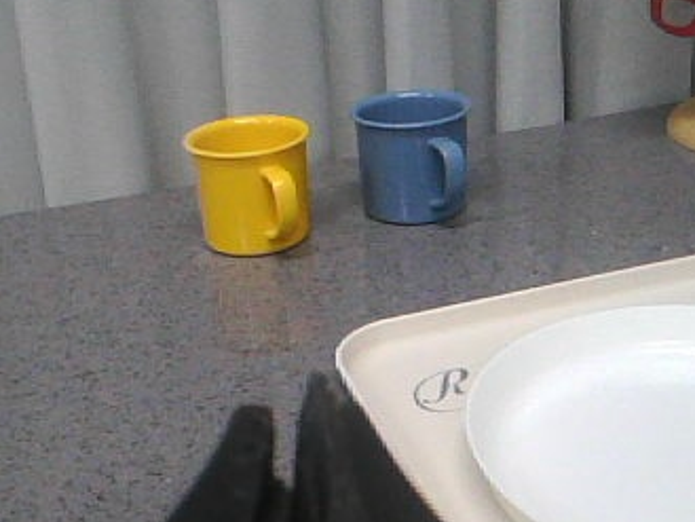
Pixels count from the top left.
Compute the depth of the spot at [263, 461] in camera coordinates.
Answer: 105 millimetres
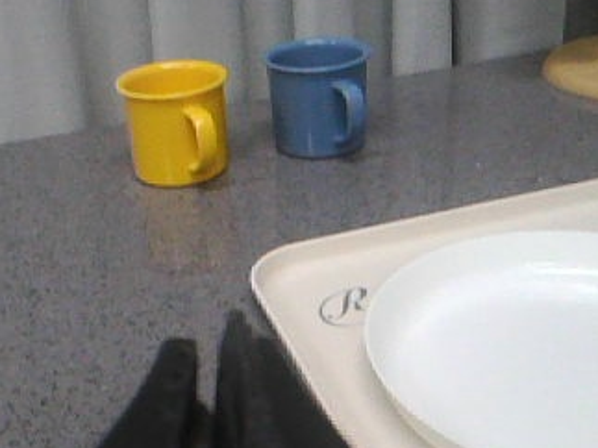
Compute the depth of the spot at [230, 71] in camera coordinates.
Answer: 767 millimetres
